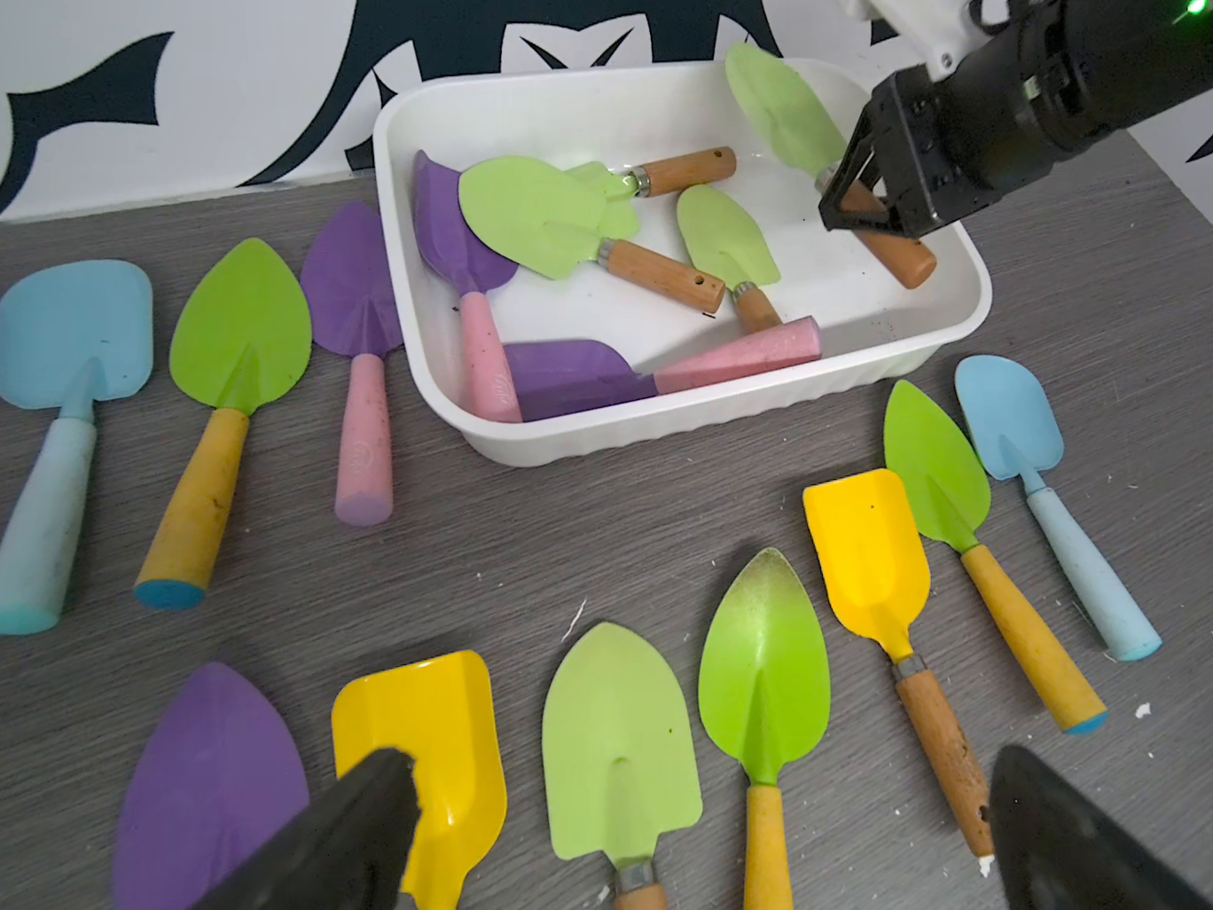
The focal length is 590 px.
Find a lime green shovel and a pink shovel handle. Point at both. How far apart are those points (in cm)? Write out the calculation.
Lime green shovel: pixel (614, 718), depth ~ 29.8 cm
Pink shovel handle: pixel (366, 449), depth ~ 30.8 cm
Offset across the image ~ 18.2 cm
Depth offset = 30.8 - 29.8 = 1.0 cm
Distance = sqrt(offset across the image**2 + depth offset**2) = sqrt(18.2**2 + 1.0**2) = 18.2 cm
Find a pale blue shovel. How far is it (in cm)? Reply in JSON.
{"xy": [1005, 404], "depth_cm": 42.6}
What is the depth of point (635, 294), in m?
0.415
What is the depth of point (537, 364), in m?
0.368
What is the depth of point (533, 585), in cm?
32.3
